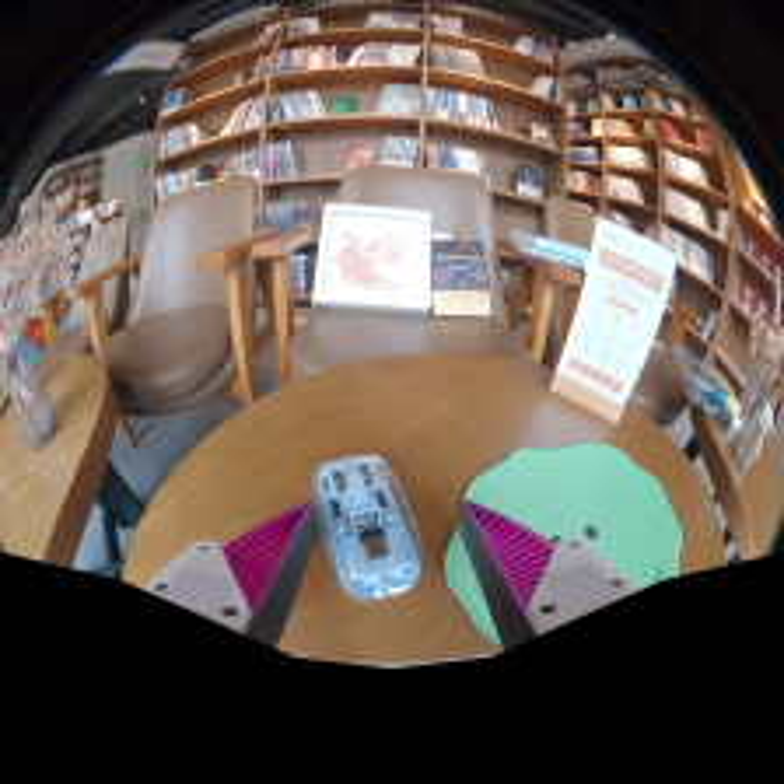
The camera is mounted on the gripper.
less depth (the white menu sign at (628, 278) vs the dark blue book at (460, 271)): The white menu sign
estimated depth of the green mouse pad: 219 millimetres
